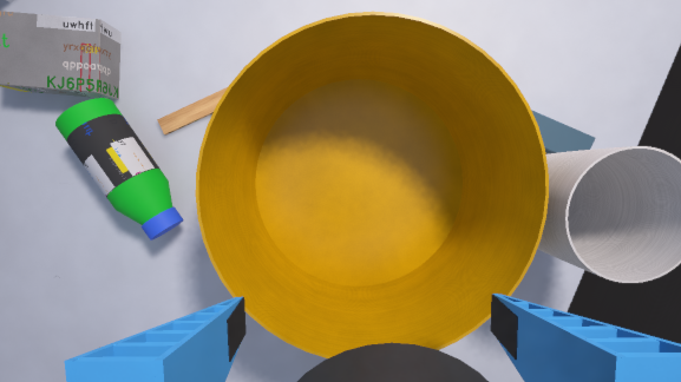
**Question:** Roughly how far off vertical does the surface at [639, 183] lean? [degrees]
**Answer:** 1°.

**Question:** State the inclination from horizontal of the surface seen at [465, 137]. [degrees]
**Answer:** 84°.

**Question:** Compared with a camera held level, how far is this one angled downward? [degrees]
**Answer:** 86°.

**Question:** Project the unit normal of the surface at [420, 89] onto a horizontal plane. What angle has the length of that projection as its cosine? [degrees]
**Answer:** 7°.

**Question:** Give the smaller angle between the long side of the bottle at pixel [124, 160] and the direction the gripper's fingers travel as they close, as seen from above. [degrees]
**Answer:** 58°.

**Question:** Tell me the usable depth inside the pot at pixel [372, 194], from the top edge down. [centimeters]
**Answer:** 11.3 centimetres.

